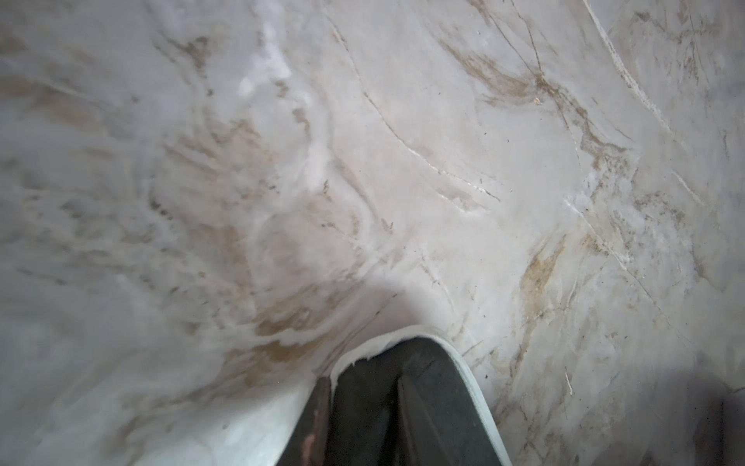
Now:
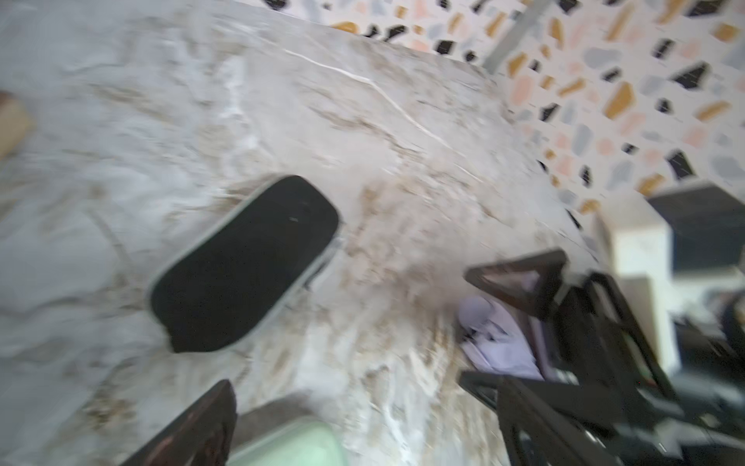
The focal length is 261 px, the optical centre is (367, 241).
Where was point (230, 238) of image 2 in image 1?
out of view
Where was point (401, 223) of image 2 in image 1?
[582, 325]
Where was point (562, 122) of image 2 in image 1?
out of view
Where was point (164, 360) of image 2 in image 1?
out of view
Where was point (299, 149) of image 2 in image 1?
[419, 174]
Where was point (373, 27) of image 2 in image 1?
out of view
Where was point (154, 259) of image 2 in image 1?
out of view
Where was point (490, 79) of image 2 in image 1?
out of view
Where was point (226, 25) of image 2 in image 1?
out of view
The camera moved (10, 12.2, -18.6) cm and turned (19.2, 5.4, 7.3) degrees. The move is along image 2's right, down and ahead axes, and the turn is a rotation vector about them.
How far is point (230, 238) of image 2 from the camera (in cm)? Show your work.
Same point in image 1: out of view, so can't triangulate
Depth by eye ≈ 21.9 cm
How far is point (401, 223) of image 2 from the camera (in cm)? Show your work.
Same point in image 1: (582, 325)
Lens distortion: small
Corrected for the turn = (582, 325) rotated by (-19.2, -5.4, -7.3) degrees = (588, 394)
Disparity in x = 588 - 401 = 187 px
Pixels from centre = 588 - 367 = 221 px
Depth = (focal length · move right - pixels from centre · move ahead) / disparity = (261 · 10 - 221 · (-18.6)) / 187 = (2610 - (-4110.6)) / 187 = 6720.6 / 187 = 35.9 cm
